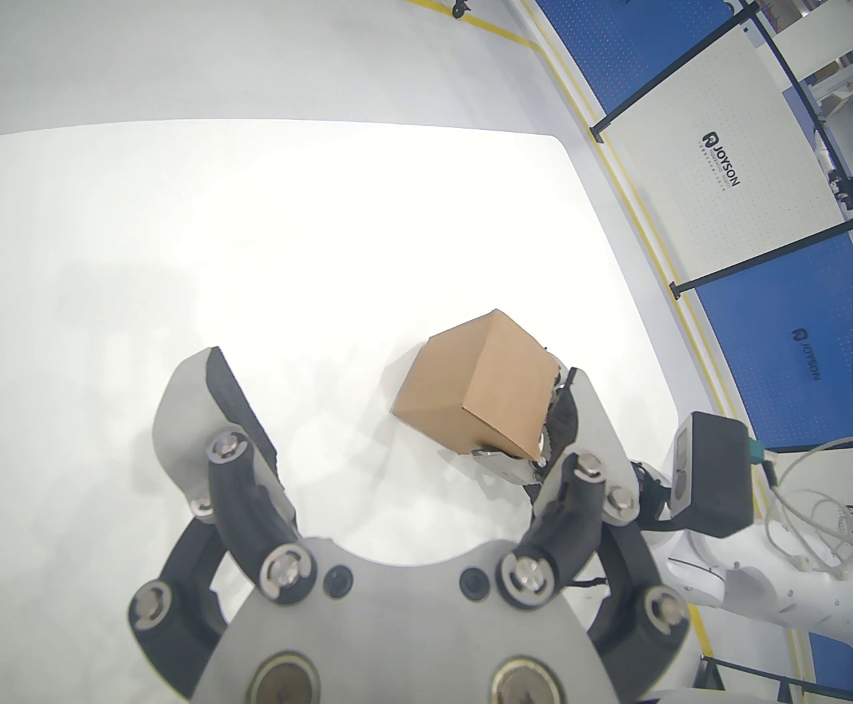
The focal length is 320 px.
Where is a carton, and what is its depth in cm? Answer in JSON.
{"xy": [476, 389], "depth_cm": 20.8}
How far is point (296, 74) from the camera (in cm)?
107.3
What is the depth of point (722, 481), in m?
0.161
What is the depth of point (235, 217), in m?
0.225
